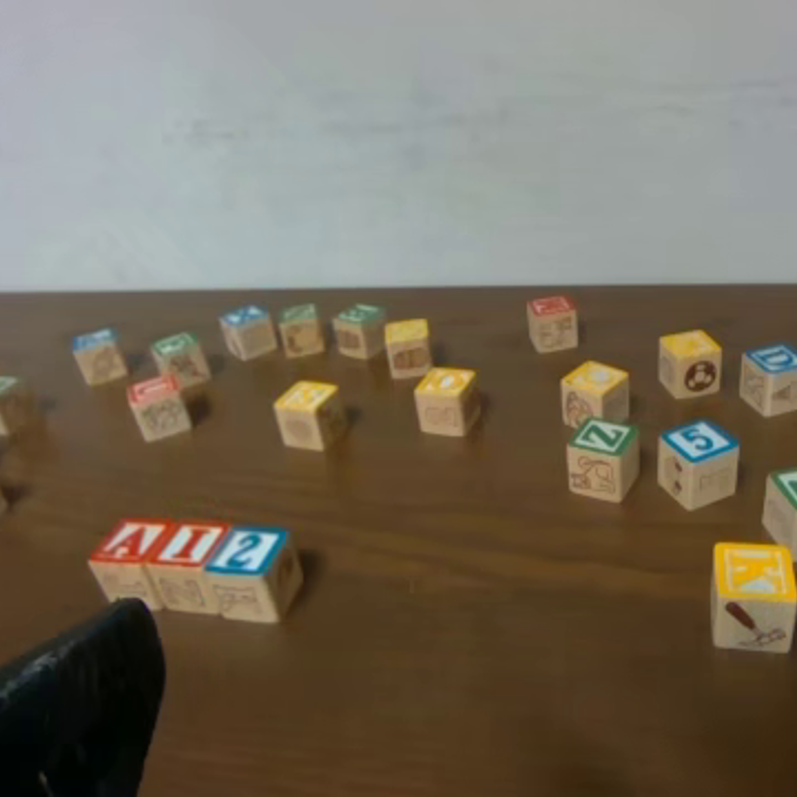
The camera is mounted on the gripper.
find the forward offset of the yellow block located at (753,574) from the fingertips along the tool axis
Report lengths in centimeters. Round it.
16 centimeters
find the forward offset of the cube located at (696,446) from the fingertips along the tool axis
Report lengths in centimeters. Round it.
25 centimeters
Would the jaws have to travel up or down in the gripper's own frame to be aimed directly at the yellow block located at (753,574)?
down
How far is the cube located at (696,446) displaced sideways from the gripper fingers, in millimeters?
right 93 millimeters
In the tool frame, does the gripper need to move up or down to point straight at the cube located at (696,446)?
down
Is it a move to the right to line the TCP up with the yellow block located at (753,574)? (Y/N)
Y
